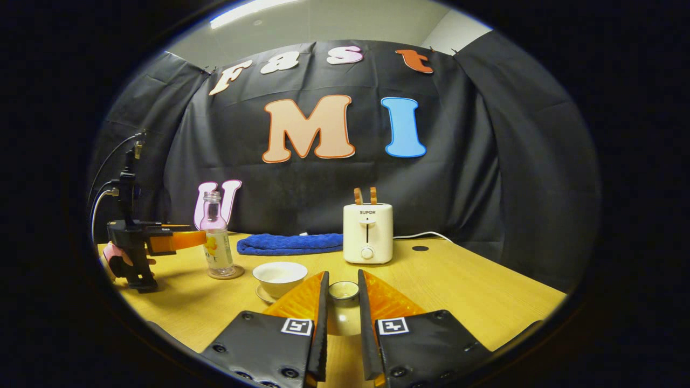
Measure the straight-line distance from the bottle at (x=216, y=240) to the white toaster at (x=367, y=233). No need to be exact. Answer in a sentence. It comes to 349 millimetres.
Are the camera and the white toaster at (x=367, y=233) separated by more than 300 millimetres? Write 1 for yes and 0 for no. 1
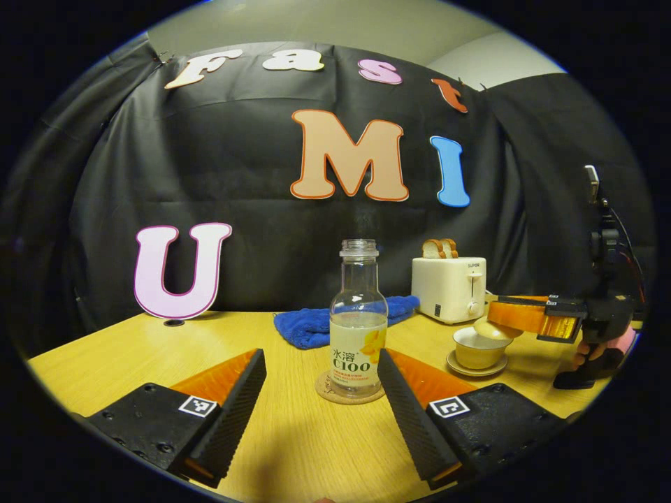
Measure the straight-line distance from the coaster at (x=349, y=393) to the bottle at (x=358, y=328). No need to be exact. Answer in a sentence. It comes to 96 millimetres.
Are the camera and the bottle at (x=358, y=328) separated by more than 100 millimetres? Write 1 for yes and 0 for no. 1
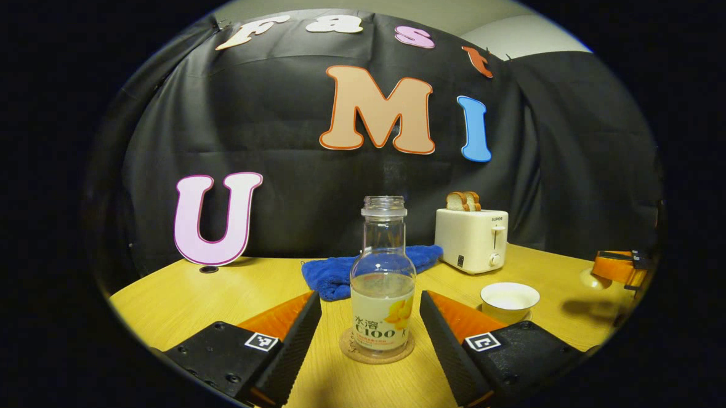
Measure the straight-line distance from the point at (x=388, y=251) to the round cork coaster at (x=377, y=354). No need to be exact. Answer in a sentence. It comes to 133 millimetres.
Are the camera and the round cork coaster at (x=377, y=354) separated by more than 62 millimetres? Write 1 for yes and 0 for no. 1
